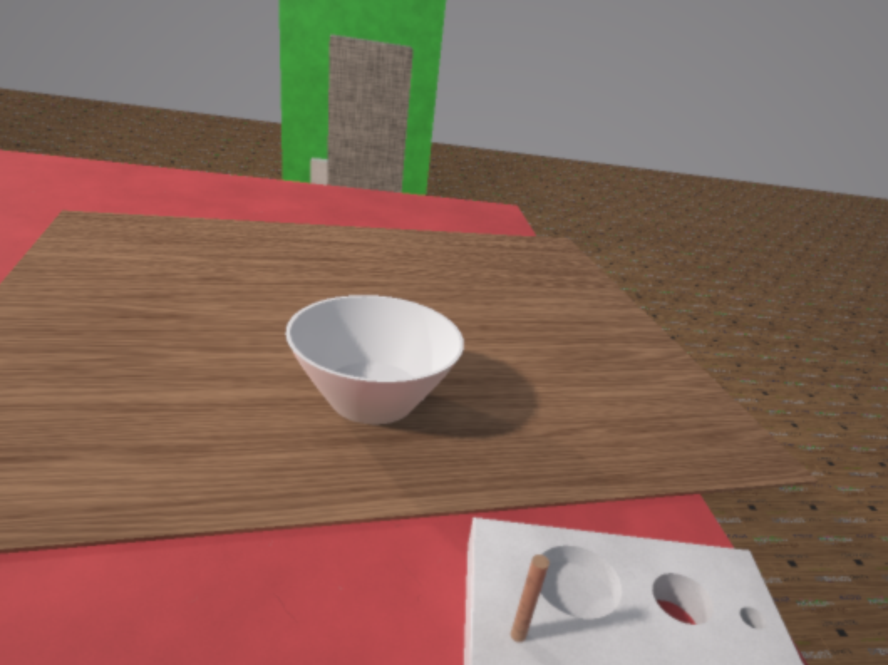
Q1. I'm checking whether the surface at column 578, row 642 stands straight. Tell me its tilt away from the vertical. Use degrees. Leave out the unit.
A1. 90

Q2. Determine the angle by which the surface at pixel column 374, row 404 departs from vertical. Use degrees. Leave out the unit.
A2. 29

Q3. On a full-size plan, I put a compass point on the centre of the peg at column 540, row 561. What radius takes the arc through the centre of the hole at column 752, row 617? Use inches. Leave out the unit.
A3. 3

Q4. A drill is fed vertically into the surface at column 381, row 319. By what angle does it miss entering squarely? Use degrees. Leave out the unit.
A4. 63

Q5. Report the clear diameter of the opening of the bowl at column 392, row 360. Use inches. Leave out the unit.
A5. 3

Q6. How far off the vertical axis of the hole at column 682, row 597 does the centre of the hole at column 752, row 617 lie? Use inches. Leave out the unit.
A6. 1

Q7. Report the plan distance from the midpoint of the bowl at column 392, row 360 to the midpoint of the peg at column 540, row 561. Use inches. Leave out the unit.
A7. 6

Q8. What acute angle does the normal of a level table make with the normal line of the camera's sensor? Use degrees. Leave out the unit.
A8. 62

